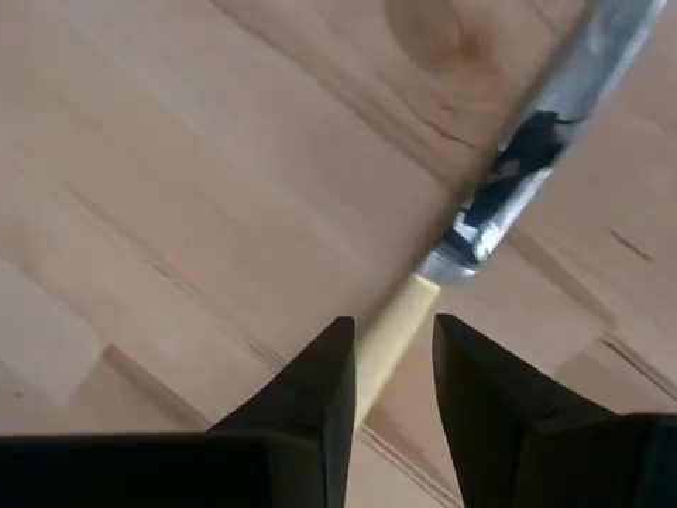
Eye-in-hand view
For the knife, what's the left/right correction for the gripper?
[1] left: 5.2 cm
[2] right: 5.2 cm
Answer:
[2] right: 5.2 cm
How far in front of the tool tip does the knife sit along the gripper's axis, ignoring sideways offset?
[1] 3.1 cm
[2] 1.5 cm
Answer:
[1] 3.1 cm
